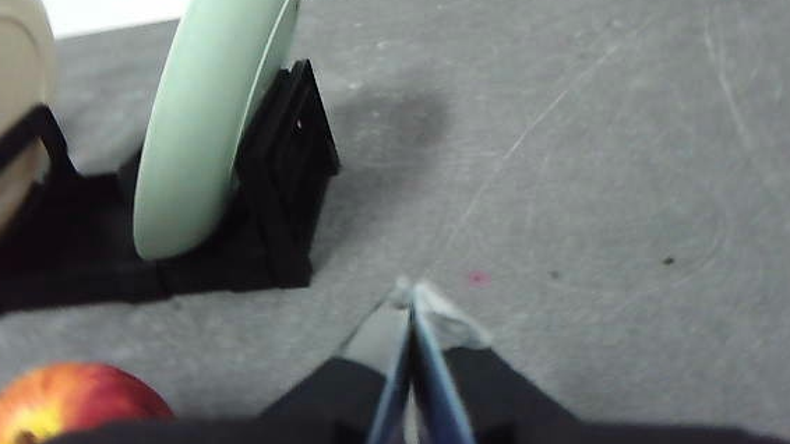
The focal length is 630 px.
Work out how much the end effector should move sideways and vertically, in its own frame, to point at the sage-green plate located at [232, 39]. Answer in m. 0.071 m to the left, then 0.034 m up
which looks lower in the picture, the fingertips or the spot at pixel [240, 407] the spot at pixel [240, 407]
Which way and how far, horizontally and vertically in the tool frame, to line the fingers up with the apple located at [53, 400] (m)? 0.118 m to the left, then 0.071 m down
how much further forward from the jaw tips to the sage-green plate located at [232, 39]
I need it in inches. 5.3 in
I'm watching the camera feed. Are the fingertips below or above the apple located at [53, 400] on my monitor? above
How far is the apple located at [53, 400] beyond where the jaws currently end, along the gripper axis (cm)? 5.3 cm
